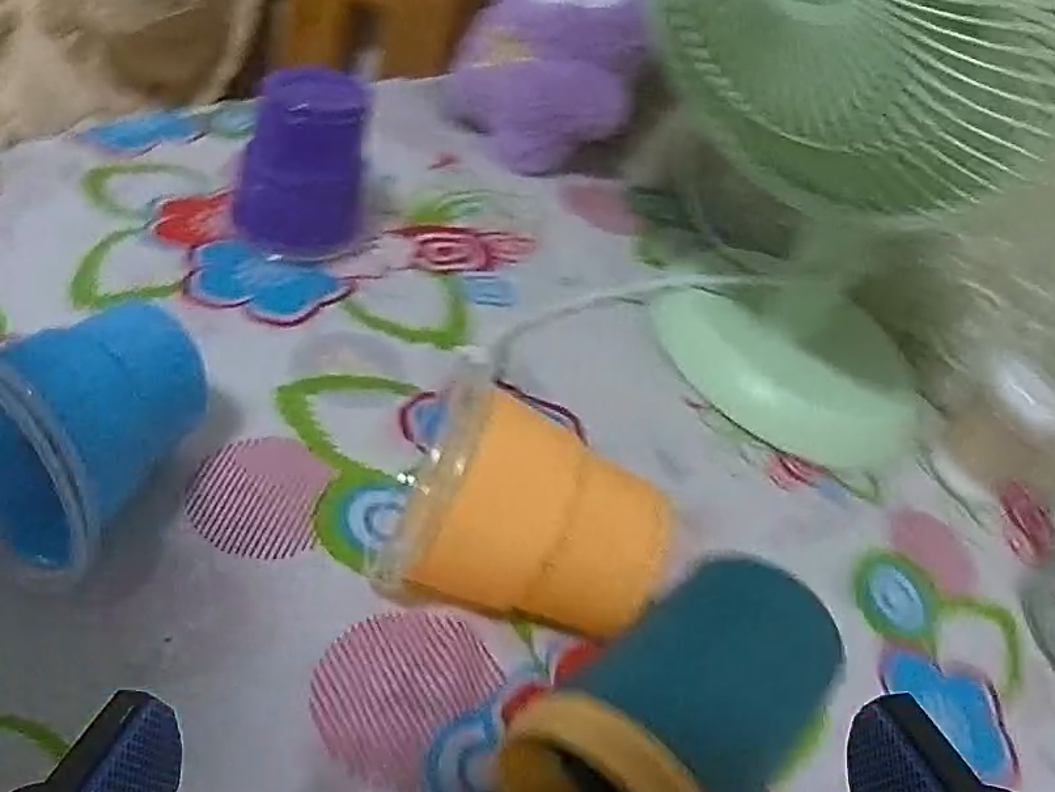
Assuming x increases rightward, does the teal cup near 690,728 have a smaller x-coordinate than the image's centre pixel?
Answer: no
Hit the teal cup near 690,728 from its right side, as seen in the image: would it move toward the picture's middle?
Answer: yes
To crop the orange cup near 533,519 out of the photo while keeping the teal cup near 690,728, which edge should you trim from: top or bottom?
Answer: top
